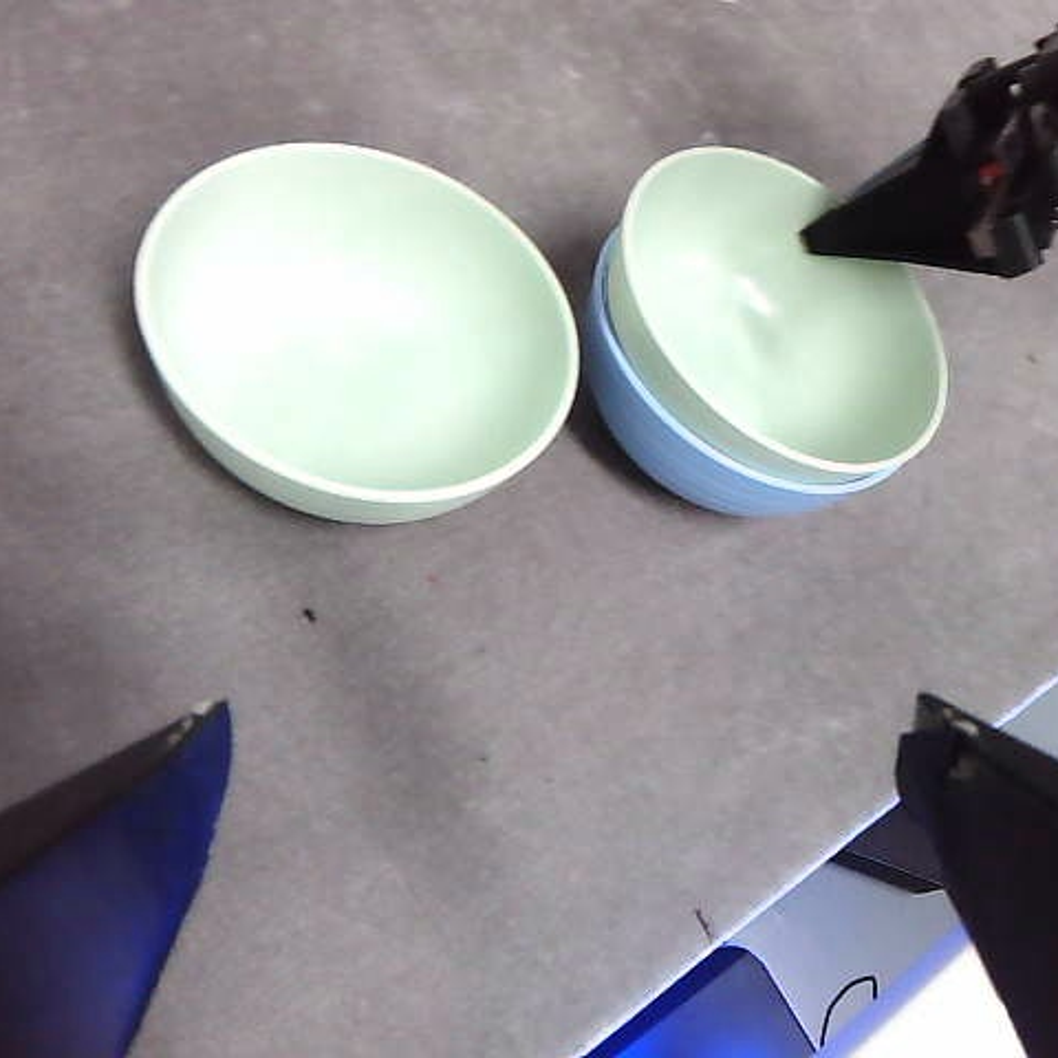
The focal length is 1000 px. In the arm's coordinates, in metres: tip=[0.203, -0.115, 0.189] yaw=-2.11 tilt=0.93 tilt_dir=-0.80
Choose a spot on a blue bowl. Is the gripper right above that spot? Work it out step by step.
Blue bowl: at (675, 457)
Going straight down, the gripper lands at: (364, 943)
Offset right in the picture ≈ 0.083 m
Offset up in the picture ≈ 0.151 m
Picture right, in the arm's axes = (cos(yaw), sin(yaw)) = (cos(-2.11), sin(-2.11)) = (-0.513, -0.858)
Picture up, in the arm's axes = (-sin(yaw), cos(yaw)) = (0.858, -0.513)
Move = offset right × picture right + offset up × picture up = 0.083 × (-0.513, -0.858) + 0.151 × (0.858, -0.513) = (0.087, -0.149) m
Goal = tip + move = (0.203, -0.115) + (0.087, -0.149) = (0.290, -0.264) m
Length of the move = √(0.087² + (-0.149)²) = 0.173 m
Lined up (within 0.02 m)? 0.173 ≥ 0.02, so no
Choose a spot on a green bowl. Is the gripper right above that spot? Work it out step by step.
Green bowl: at (358, 329)
Going straight down, the gripper lands at: (364, 943)
Offset right in the picture ≈ -0.025 m
Offset up in the picture ≈ 0.206 m
Picture right, in the arm's axes = (cos(yaw), sin(yaw)) = (cos(-2.11), sin(-2.11)) = (-0.513, -0.858)
Picture up, in the arm's axes = (-sin(yaw), cos(yaw)) = (0.858, -0.513)
Move = offset right × picture right + offset up × picture up = -0.025 × (-0.513, -0.858) + 0.206 × (0.858, -0.513) = (0.190, -0.084) m
Goal = tip + move = (0.203, -0.115) + (0.190, -0.084) = (0.393, -0.199) m
Length of the move = √(0.190² + (-0.084)²) = 0.208 m
Lined up (within 0.02 m)? 0.208 ≥ 0.02, so no
